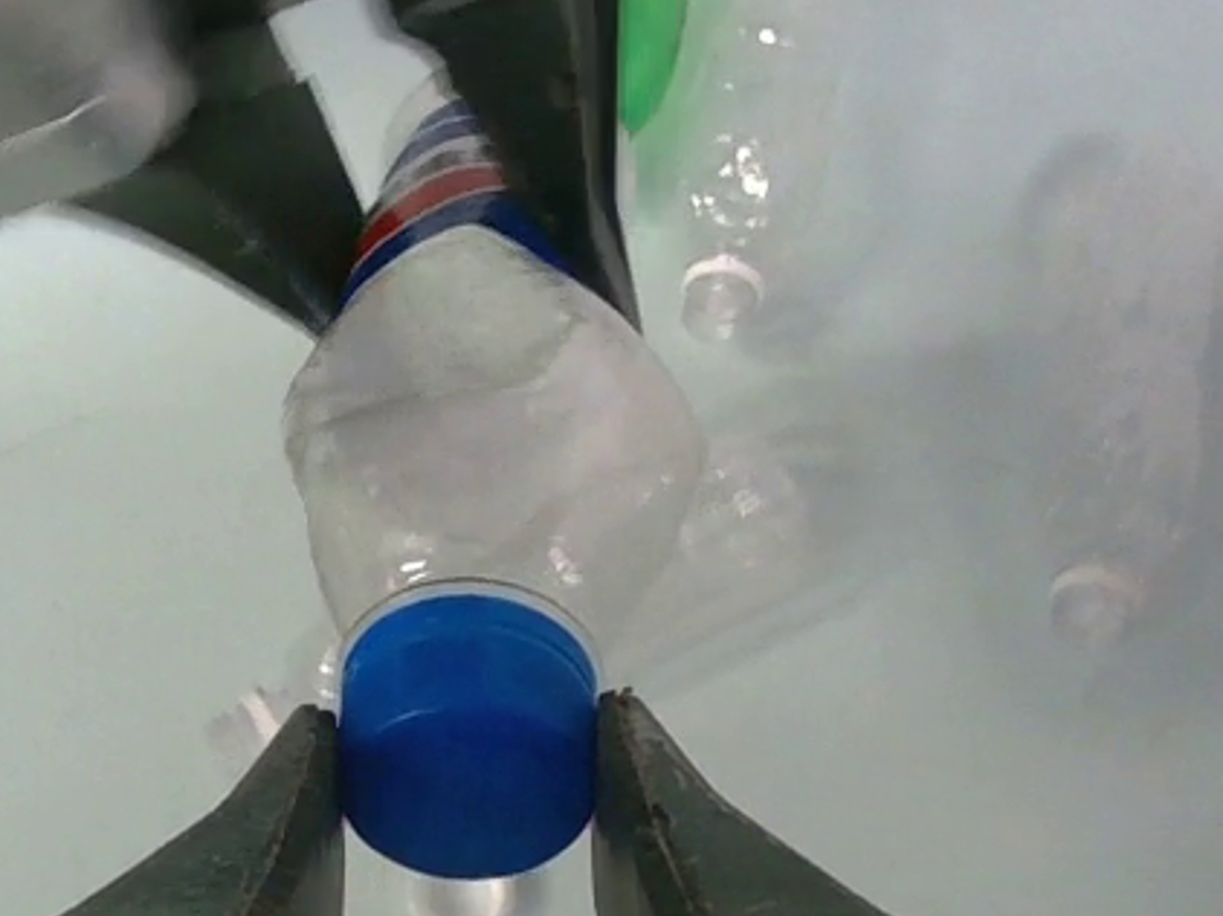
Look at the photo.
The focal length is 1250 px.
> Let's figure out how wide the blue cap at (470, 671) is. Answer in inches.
~1.0 inches
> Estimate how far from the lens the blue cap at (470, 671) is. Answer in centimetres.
~13.0 centimetres
